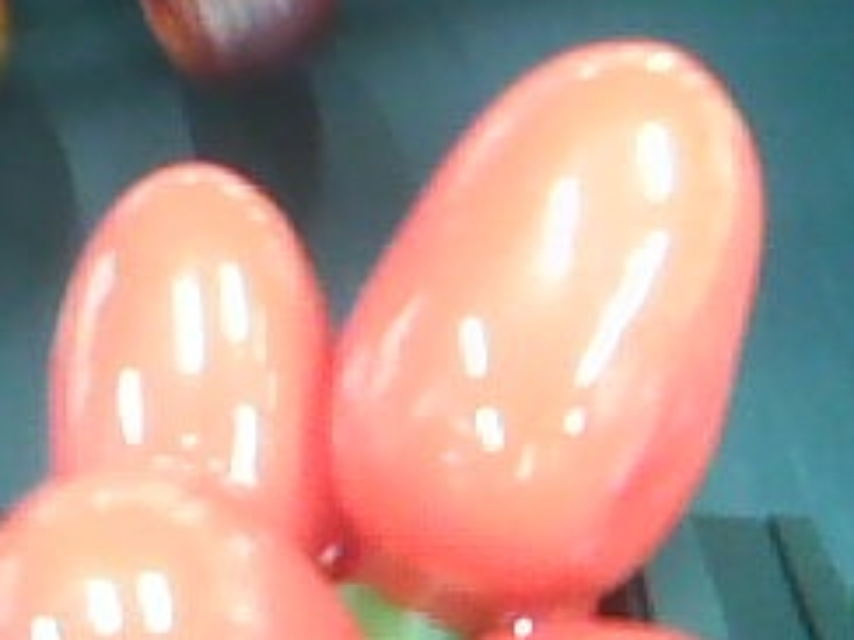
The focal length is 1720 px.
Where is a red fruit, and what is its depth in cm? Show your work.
Pixel: (547, 326)
Edges: (420, 607), (692, 63)
Span in the image = sqrt((692 - 420)**2 + (607 - 63)**2) = 608 px
True span ~ 3.8 cm
Depth = focal length * true span / span in the image = 1720 * 3.8 / 608 = 10.8 cm
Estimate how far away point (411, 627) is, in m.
0.100
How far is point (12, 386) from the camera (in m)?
0.525
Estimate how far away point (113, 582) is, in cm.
8.7
